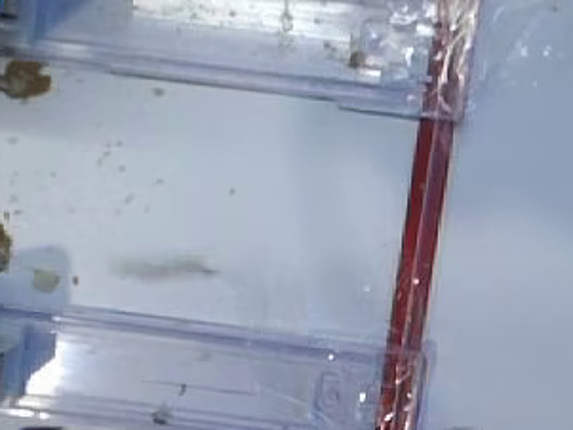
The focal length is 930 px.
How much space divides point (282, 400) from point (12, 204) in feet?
0.334

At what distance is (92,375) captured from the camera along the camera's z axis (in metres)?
0.284

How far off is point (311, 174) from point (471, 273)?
0.184 ft

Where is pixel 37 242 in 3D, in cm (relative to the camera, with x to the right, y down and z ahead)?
(-7.6, 0.8, 28.0)

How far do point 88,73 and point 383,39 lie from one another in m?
0.087

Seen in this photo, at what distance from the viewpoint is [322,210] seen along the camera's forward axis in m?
0.278

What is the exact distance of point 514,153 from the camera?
0.903 ft

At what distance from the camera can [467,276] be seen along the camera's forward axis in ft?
0.915

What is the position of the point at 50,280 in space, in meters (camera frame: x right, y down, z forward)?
(-0.072, 0.020, 0.281)

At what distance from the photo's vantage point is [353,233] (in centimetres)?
27.8

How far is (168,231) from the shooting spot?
11.00 inches

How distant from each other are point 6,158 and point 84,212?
2.8cm

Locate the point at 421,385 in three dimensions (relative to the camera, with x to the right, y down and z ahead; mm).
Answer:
(41, 52, 282)

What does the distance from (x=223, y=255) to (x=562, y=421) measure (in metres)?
0.114

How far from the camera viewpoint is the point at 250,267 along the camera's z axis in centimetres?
28.0

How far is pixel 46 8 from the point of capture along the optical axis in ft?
0.898

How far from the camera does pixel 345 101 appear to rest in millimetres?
275

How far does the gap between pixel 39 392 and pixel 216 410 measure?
5.5 cm
